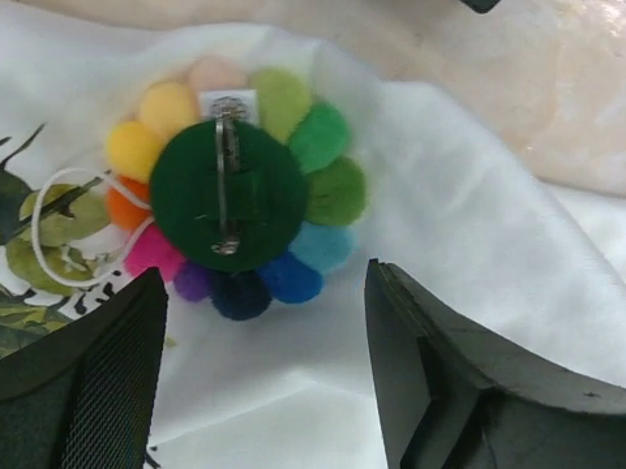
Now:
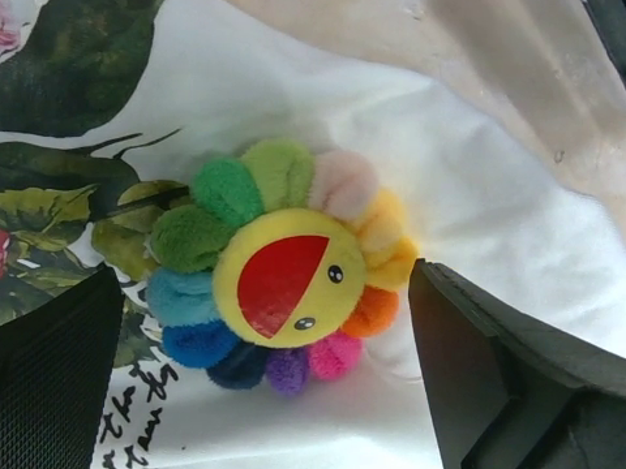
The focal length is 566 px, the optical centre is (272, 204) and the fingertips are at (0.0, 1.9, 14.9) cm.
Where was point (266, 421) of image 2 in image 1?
[232, 381]
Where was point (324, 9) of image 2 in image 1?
out of view
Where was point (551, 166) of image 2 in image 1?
[406, 54]
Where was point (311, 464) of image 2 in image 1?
[286, 415]
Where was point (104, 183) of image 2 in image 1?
out of view
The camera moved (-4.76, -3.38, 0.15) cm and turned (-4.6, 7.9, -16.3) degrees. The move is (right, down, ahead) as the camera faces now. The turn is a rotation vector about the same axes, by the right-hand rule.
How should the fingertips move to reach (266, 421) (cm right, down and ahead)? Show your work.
Same point in image 1: (232, 381)
Lens distortion: small
Without the rotation = (232, 381) rotated by (4.6, -7.9, 16.3) degrees = (113, 307)
Parallax in x = 113 - 266 = -153 px
Pixels from centre = 113 - 272 = -159 px
Depth = (focal length × move right - pixels from centre × move ahead) / parallax = (566 × (-4.76) - (-159) × 0.15) / (-153) = (-2694.16 - (-23.85)) / (-153) = -2670.31 / (-153) = 17.5 cm
Right of the camera = (x - centre x) × depth / focal length = (266 - 272) × 17.5 / 566 = -0.2 cm
Down from the camera = (y - centre y) × depth / focal length = (421 - 204) × 17.5 / 566 = 6.7 cm
Offset = (right, down, depth) - fingertips = (-0.2, 6.7, 17.5) - (0.0, 1.9, 14.9) = (-0.2, 4.8, 2.6) cm
If I closed now, would that point be between the fingertips? no
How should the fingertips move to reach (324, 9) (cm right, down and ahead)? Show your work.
Same point in image 1: out of view, so can't triangulate
Estimated depth ≈ 14.8 cm
Right of the camera = (x - centre x) × depth / focal length = (324 - 272) × 14.8 / 566 = 1.4 cm
Down from the camera = (y - centre y) × depth / focal length = (9 - 204) × 14.8 / 566 = -5.1 cm
Offset = (right, down, depth) - fingertips = (1.4, -5.1, 14.8) - (0.0, 1.9, 14.9) = (1.4, -7.0, -0.1) cm
If I closed now, would that point be between the fingertips? no
